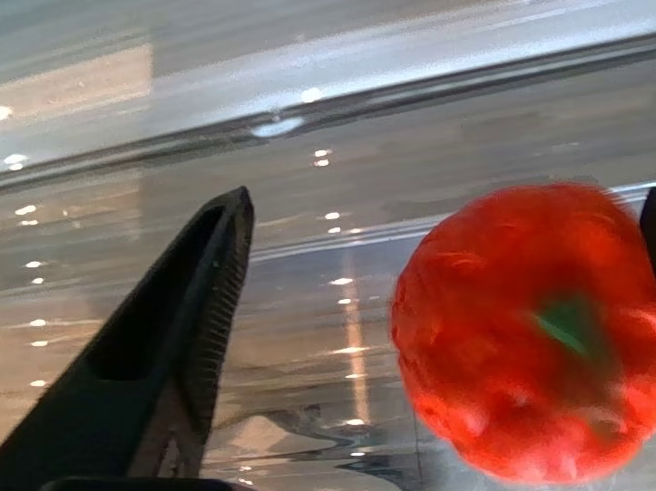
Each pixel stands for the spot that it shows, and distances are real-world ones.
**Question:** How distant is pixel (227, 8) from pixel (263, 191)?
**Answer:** I'd say 3in.

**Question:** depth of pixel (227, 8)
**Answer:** Roughly 10in from the viewpoint.

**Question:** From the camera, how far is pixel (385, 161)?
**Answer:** About 10in.

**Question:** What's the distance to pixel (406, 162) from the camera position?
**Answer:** 10in, roughly.

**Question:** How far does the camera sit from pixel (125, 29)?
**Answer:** I'd say 10in.

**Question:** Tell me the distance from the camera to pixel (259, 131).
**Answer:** Its depth is about 11in.

